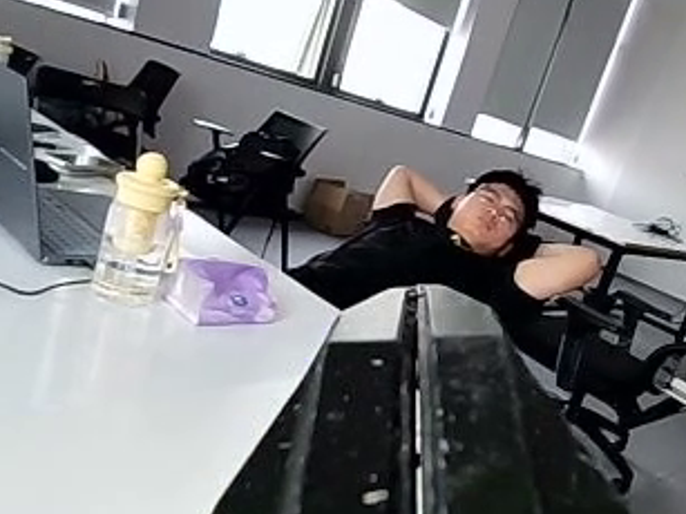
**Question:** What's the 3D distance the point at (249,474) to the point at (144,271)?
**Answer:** 841mm

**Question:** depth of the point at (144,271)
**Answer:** 871mm

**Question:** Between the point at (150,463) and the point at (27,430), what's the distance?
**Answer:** 102mm

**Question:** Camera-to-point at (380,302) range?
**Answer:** 85mm

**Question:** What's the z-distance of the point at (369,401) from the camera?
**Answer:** 68mm

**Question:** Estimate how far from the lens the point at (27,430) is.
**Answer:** 578mm

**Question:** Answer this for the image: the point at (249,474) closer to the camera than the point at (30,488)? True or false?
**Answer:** true

